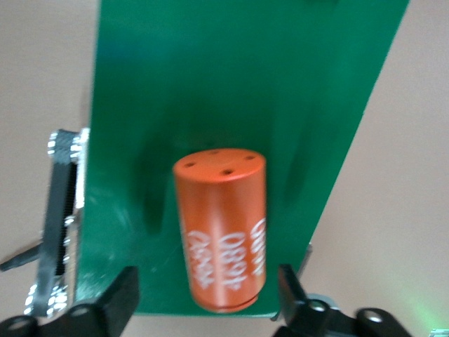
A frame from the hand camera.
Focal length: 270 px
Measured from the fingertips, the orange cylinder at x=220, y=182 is 73 mm away.
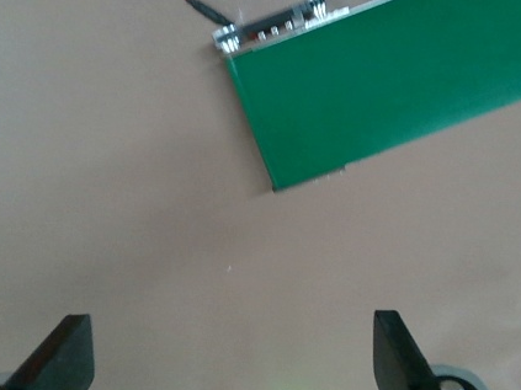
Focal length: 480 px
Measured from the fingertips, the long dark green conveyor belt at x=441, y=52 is 399 mm away.
